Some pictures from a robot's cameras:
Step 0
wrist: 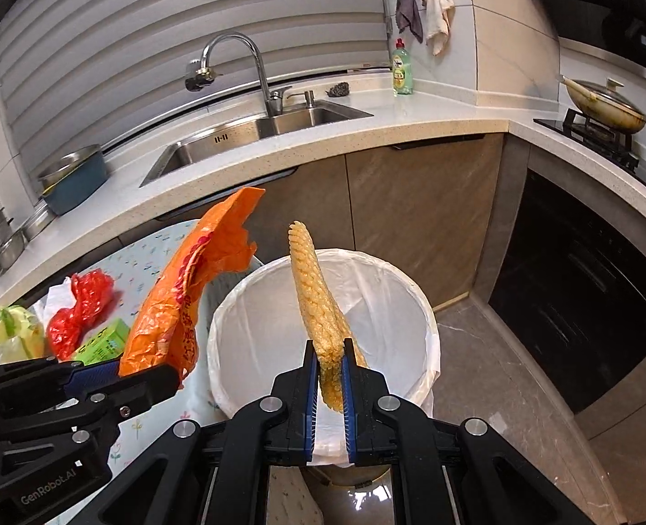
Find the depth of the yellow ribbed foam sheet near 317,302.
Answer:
about 0.130 metres
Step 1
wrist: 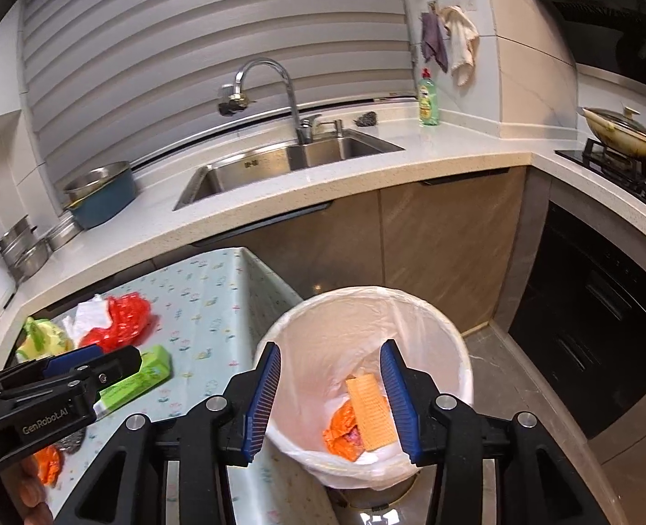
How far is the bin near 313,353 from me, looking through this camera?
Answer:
about 0.410 metres
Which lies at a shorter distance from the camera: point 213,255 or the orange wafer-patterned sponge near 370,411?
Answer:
the orange wafer-patterned sponge near 370,411
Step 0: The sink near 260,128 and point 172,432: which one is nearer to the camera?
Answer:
point 172,432
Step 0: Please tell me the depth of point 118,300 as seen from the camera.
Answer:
about 0.343 metres
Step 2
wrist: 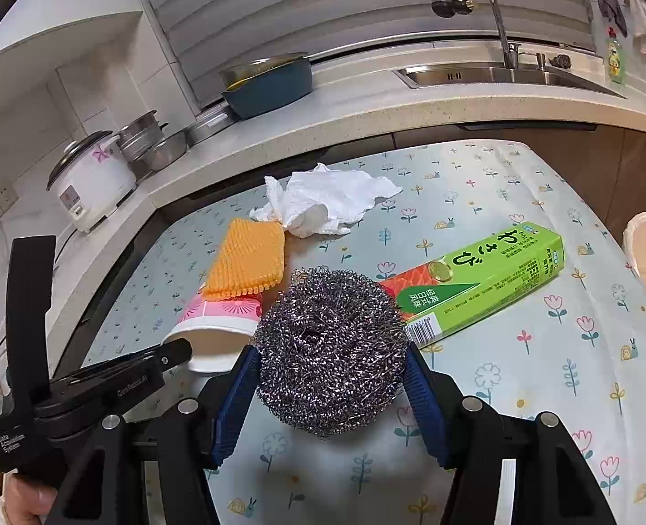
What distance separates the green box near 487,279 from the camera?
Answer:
about 0.154 metres
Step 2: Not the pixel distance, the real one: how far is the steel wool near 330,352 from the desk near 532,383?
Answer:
about 0.124 metres
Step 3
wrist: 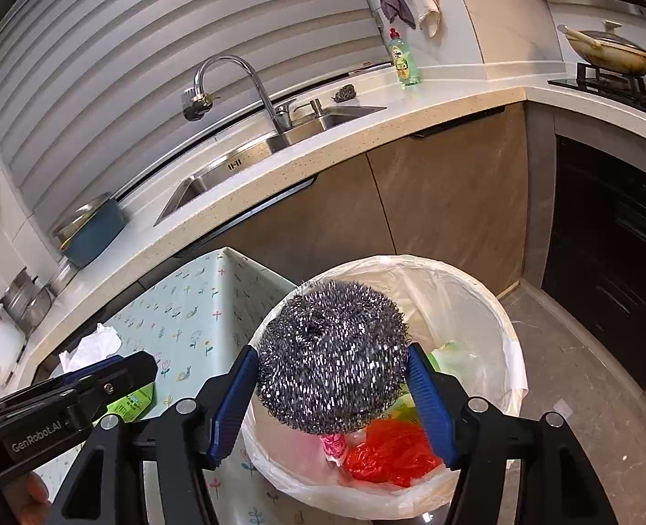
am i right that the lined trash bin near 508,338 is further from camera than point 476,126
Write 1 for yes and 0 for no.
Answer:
0
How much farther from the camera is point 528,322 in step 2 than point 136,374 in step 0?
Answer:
0.046 metres
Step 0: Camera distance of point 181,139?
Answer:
about 0.865 metres
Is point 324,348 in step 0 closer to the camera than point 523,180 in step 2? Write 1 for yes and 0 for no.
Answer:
1
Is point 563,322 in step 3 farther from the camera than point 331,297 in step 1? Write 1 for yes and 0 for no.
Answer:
1
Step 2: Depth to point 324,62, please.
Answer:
about 0.792 metres
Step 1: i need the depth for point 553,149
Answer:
about 0.623 metres
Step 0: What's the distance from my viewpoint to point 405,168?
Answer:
about 0.615 metres
